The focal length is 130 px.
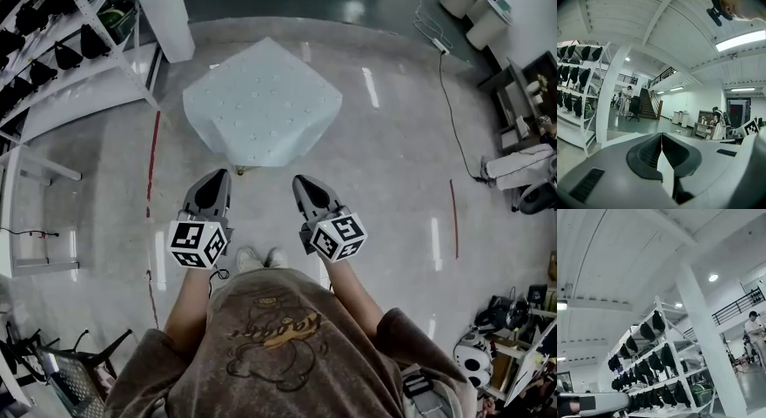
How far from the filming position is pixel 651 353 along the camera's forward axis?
64.46 inches

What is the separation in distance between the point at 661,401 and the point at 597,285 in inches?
86.75

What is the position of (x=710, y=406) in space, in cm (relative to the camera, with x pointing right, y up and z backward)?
(54.4, -111.7, -126.2)

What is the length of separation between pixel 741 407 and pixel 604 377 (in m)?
5.43

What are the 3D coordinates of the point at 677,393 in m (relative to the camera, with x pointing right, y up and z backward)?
(0.128, -0.776, -1.142)

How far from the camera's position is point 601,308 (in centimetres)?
280.3

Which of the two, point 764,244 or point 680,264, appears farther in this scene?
point 764,244

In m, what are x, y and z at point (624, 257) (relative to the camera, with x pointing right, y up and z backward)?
(-0.595, 0.872, -2.164)

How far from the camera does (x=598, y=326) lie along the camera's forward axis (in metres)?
3.64

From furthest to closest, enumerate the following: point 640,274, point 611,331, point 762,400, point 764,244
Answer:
point 764,244 > point 611,331 > point 640,274 > point 762,400

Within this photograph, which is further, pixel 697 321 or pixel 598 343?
pixel 598 343

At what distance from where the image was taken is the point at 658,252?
87.55 inches

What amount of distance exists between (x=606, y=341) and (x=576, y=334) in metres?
1.08

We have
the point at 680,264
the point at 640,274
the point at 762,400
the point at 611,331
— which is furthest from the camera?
the point at 611,331

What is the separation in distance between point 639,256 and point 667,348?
157.4 cm

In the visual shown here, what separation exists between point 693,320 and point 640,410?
1.79 meters

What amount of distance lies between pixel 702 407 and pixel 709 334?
90.1 cm

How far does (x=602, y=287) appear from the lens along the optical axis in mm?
2582

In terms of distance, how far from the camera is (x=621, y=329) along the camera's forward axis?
375.9cm

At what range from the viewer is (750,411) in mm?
1126

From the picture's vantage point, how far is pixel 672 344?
54.56 inches

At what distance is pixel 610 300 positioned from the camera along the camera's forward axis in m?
2.97

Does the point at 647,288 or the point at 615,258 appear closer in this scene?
the point at 615,258
